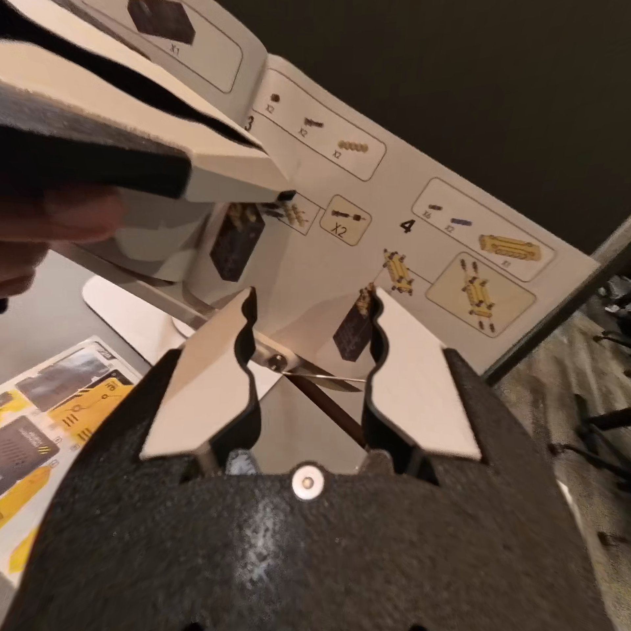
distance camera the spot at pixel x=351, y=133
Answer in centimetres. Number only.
12.5
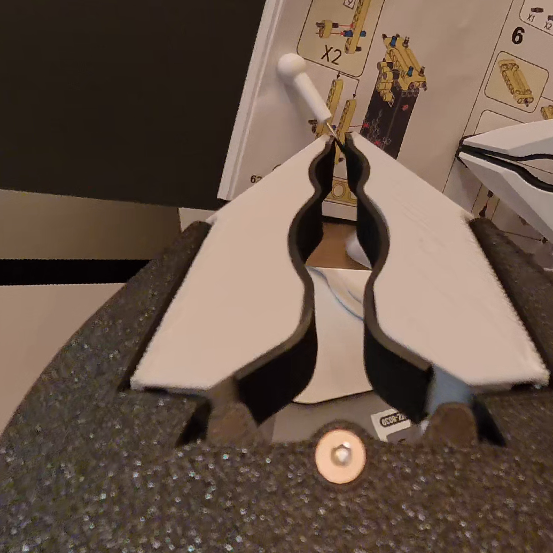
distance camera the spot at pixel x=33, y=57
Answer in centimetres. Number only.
11.4
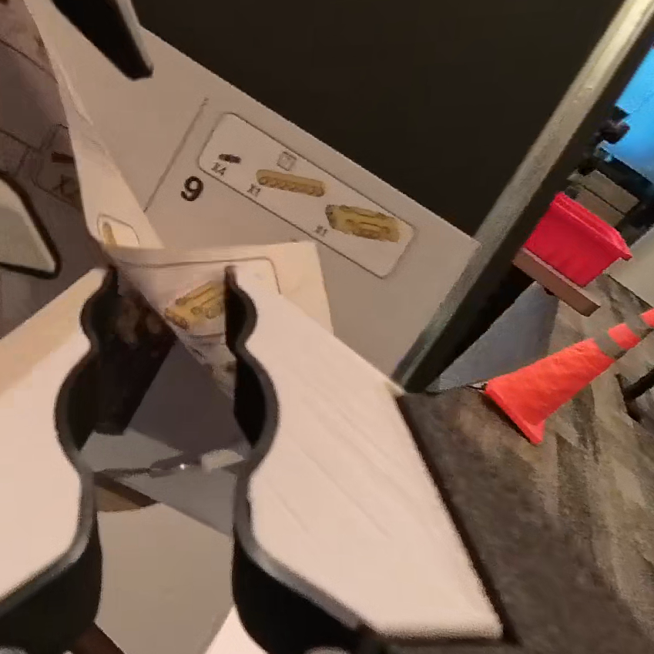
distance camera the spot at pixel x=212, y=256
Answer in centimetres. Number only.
14.1
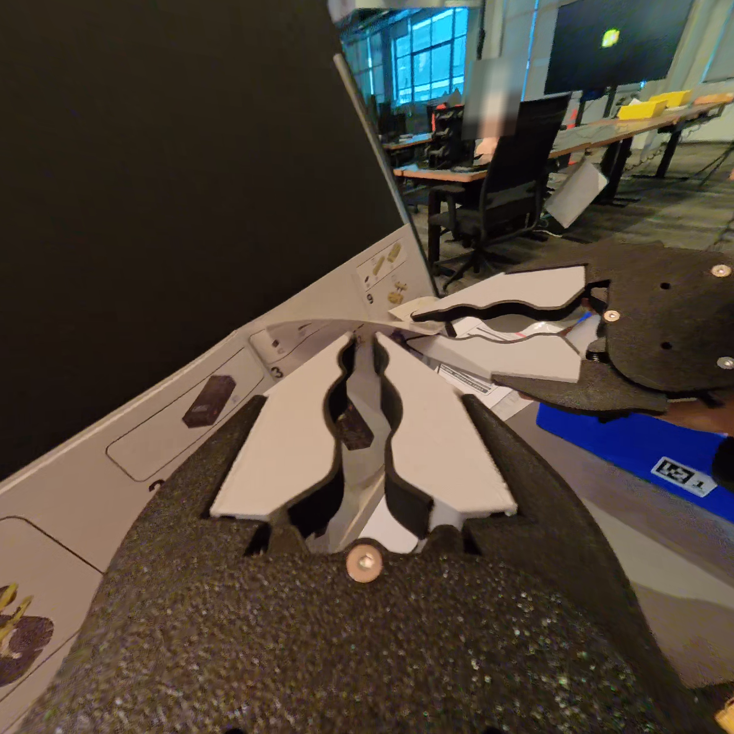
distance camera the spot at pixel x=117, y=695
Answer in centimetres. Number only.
3.9
